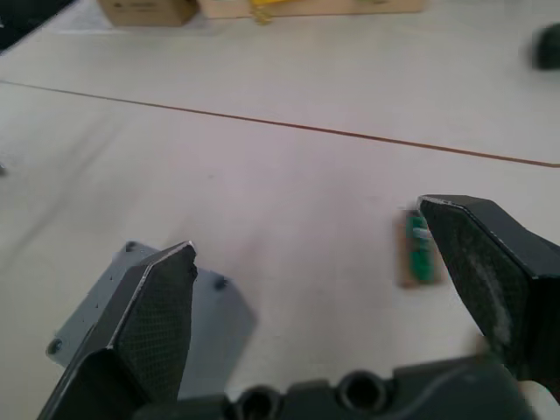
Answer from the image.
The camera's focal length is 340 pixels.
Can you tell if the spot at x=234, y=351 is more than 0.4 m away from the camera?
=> no
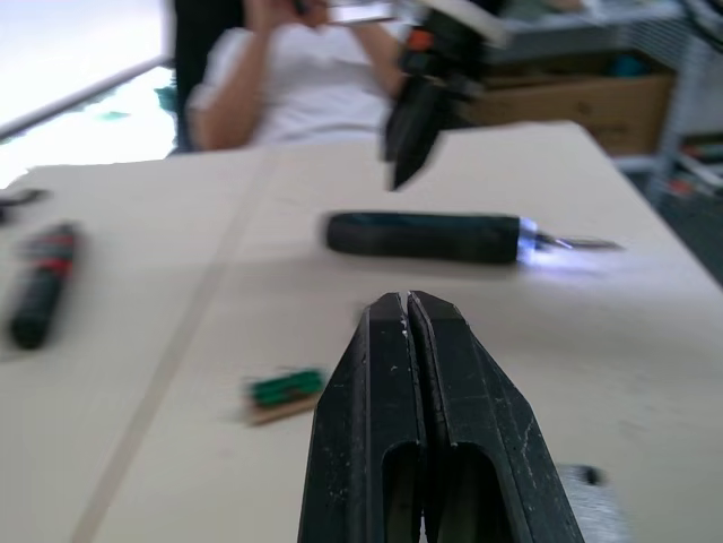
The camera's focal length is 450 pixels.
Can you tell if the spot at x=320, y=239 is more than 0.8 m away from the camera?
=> no
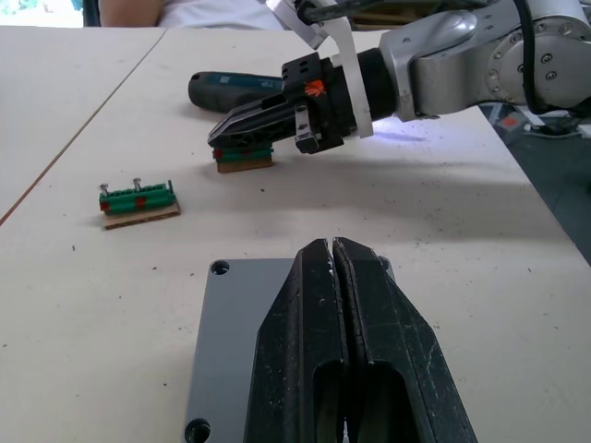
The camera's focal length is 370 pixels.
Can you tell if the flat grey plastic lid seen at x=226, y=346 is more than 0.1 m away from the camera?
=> yes
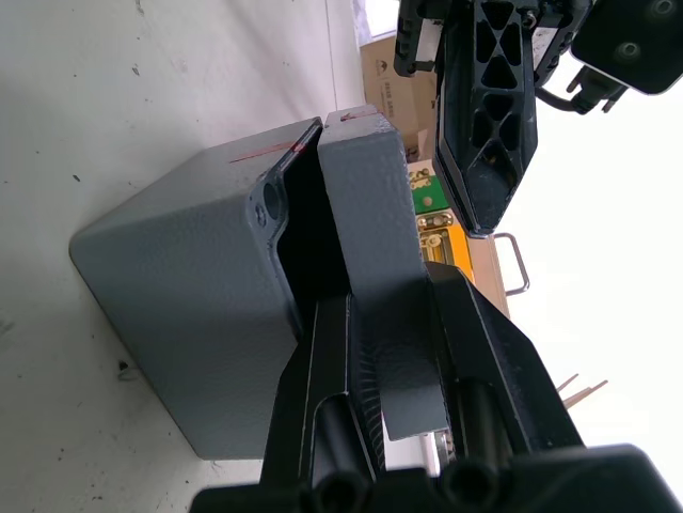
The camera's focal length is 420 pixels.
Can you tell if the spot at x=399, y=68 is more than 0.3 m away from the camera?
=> no
